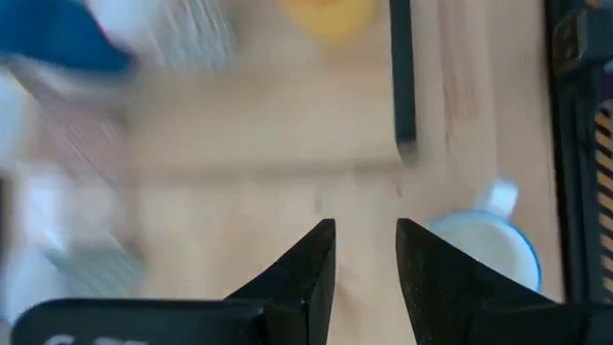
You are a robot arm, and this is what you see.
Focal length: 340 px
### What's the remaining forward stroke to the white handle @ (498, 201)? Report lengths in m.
0.203 m

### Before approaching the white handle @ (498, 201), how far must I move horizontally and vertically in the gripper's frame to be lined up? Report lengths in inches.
6.0 in to the right, 3.3 in down

